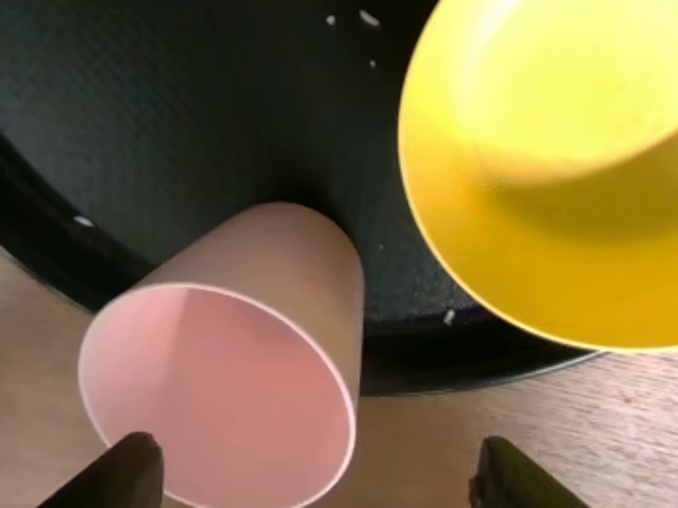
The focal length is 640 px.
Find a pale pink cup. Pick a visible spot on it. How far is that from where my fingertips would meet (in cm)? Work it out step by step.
Where the fingertips would meet: at (311, 467), depth ≈ 9.5 cm
Pale pink cup: at (221, 352), depth ≈ 21.6 cm
Forward = object depth − fingertip depth = 21.6 − 9.5 = 12.1 cm
Right of the fingertips ≈ -3.1 cm
Down from the fingertips ≈ 0.5 cm
Straight-line distance = √(forward² + right² + down²) = √(12.1² + (-3.1)² + 0.5²) = 12.5 cm
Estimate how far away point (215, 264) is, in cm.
16.6
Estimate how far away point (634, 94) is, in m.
0.188
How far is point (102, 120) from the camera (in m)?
0.233
